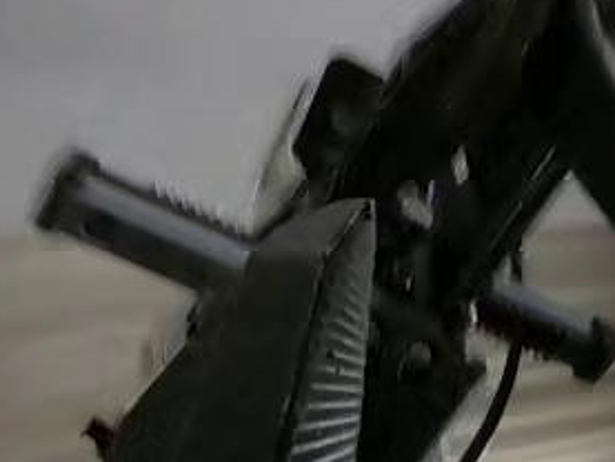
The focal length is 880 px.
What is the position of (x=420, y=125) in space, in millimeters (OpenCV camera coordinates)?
(18, -17, 140)

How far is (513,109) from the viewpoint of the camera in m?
0.132

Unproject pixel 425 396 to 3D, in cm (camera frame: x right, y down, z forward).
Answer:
(2.2, 3.0, 16.2)

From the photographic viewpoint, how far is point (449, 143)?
5.46 inches

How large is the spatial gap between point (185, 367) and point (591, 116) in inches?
2.92

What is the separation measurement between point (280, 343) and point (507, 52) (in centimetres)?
7.1

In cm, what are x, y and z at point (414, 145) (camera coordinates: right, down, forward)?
(1.8, -1.4, 14.2)

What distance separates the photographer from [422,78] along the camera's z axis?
0.449 feet

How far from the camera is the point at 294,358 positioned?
7.0cm

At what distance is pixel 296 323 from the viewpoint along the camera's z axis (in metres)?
0.073

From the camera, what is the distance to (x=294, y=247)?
3.28 inches

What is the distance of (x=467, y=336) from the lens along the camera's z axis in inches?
6.71

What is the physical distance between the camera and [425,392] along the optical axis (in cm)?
16.2

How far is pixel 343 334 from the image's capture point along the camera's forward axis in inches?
3.31
